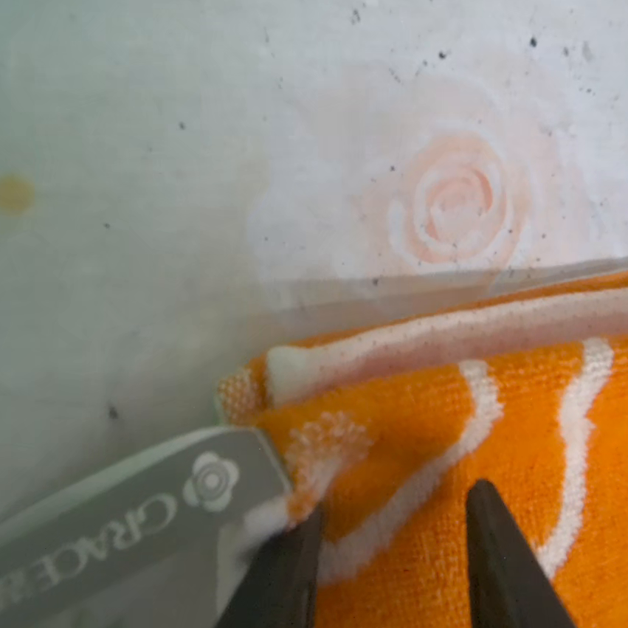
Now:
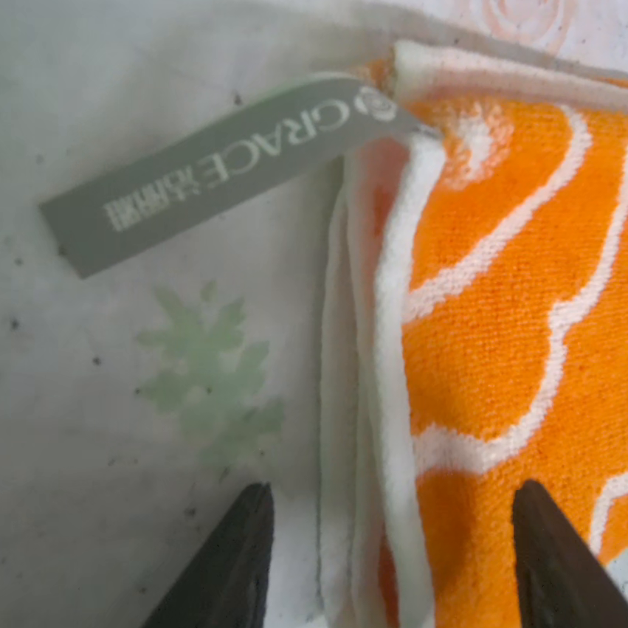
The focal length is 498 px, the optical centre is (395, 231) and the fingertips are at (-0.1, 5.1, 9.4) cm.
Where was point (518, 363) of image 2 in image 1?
out of view
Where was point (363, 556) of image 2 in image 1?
out of view
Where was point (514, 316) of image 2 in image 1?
[443, 599]
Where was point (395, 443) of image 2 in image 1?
out of view
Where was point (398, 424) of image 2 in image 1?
out of view
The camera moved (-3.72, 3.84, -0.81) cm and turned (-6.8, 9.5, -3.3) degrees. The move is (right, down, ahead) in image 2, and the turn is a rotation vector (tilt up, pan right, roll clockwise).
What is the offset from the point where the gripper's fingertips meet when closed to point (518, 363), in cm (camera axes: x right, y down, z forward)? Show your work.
In image 1: out of view, so can't triangulate
Estimated depth ≈ 11.1 cm
Right of the camera ≈ 2.8 cm
Down from the camera ≈ 2.7 cm
Offset = (right, down, depth) − fingertips = (2.8, 2.7, 11.1) − (-0.1, 5.1, 9.4) = (2.9, -2.4, 1.7) cm
If I closed now, would that point be between the fingertips? no
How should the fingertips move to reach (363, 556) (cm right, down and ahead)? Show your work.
In image 1: out of view, so can't triangulate
Estimated depth ≈ 9.8 cm
Right of the camera ≈ -0.6 cm
Down from the camera ≈ 6.0 cm
Offset = (right, down, depth) − fingertips = (-0.6, 6.0, 9.8) − (-0.1, 5.1, 9.4) = (-0.5, 0.9, 0.4) cm
If I closed now, would that point be between the fingertips? maybe
